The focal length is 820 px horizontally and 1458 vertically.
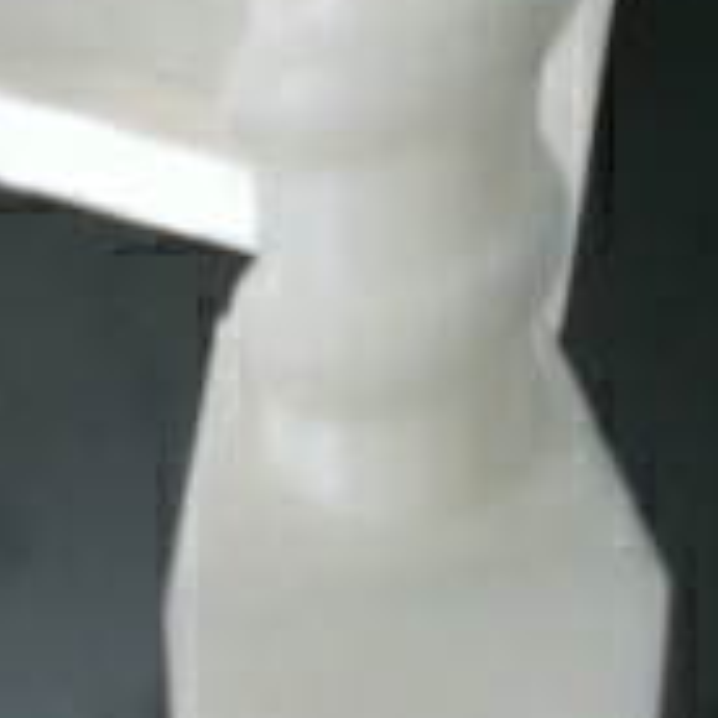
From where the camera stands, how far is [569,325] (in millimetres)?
144

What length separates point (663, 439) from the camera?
147mm

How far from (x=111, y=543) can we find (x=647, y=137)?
103 millimetres

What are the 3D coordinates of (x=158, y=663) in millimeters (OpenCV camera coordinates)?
(-39, 33, 157)

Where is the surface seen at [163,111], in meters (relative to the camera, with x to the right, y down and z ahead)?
(-0.029, -0.021, 0.123)

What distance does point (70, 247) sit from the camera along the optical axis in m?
0.14

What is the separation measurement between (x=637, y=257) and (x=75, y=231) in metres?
0.10

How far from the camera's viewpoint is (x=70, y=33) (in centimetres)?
13.3

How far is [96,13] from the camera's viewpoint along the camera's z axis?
133 mm

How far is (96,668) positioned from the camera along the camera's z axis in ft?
0.52

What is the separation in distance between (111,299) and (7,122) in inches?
1.38

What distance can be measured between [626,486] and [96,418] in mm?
96

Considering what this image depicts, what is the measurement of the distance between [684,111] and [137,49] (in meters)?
0.09

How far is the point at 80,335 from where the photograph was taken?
0.477 ft

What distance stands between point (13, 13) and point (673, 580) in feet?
0.42

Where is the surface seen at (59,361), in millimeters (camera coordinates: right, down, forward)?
(-54, 0, 146)

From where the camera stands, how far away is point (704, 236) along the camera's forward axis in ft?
0.46

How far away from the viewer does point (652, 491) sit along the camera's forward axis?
0.487 ft
